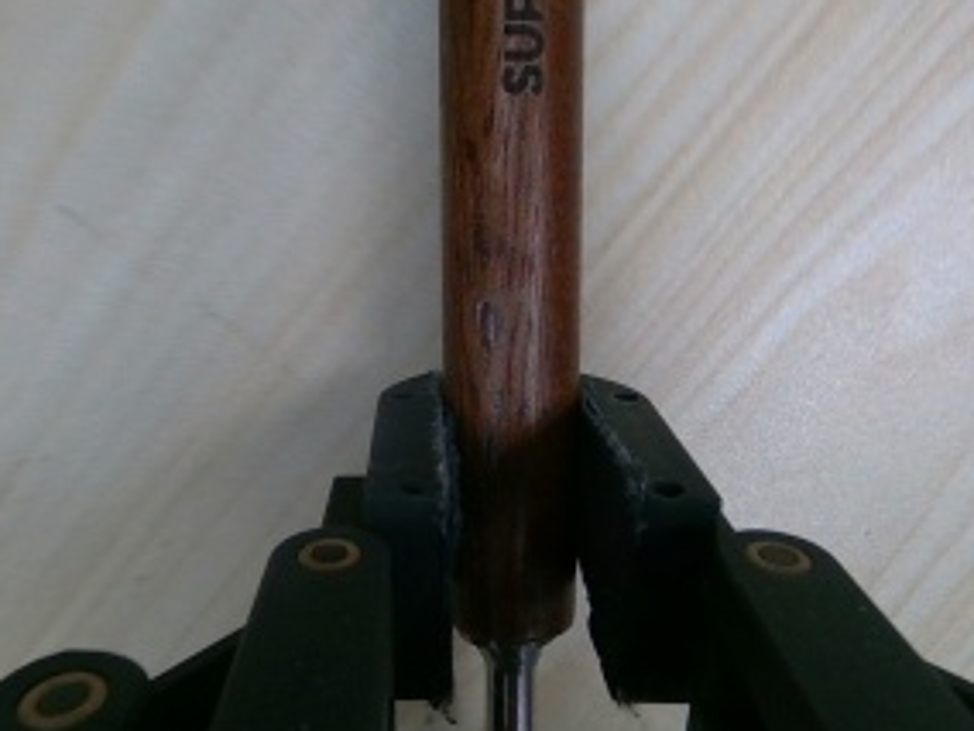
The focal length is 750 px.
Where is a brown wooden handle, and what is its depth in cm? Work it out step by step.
Location: (509, 235)
Edges: (444, 312), (577, 312)
Size in pixels = 577 - 444 = 133 px
True size: about 1.5 cm
Distance = focal length * true size / size in pixels = 750 * 1.5 / 133 = 8.5 cm
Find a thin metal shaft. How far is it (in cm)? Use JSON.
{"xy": [509, 718], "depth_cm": 8.8}
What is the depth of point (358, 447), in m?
0.115
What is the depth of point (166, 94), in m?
0.109
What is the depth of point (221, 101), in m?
0.109
